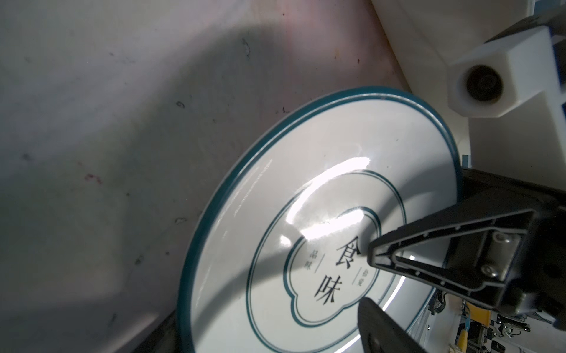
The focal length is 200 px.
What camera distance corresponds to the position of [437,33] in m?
0.15

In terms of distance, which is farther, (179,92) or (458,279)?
(458,279)

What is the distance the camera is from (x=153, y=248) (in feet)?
0.28

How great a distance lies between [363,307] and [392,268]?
0.06 m

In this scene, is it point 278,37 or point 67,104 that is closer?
point 67,104

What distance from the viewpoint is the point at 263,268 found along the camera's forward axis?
9.8cm

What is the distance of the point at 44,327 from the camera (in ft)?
0.22

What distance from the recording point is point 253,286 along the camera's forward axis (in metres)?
0.10

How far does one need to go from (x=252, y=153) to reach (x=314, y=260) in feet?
0.25

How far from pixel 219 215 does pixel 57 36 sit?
2.78 inches

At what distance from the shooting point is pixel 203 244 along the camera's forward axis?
70 millimetres

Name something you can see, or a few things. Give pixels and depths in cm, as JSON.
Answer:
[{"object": "quatrefoil emblem", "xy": [331, 268], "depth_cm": 12.7}]

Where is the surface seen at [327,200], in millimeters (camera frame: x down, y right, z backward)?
(6, 28, -109)

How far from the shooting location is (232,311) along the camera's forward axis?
91mm

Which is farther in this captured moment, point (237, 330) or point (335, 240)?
point (335, 240)

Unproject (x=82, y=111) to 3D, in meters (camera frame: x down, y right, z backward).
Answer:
(-0.024, -0.064, -0.066)

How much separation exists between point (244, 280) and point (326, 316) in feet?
0.25

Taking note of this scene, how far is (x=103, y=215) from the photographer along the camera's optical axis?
0.07 meters
